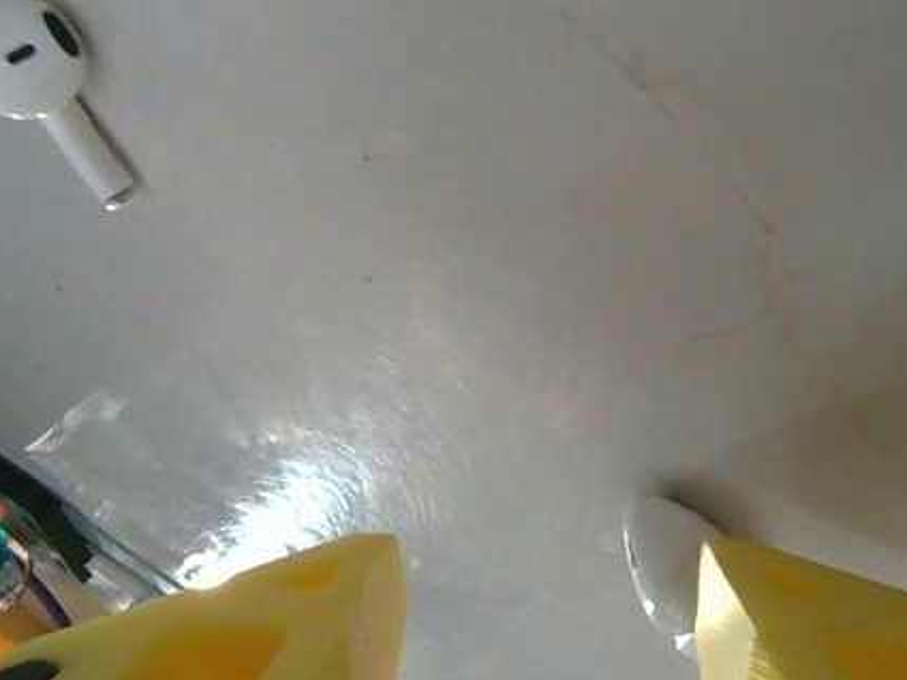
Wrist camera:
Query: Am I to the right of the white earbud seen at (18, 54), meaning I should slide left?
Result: yes
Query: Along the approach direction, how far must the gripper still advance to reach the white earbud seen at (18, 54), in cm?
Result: 4.1
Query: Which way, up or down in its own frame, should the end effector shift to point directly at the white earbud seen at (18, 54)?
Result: up
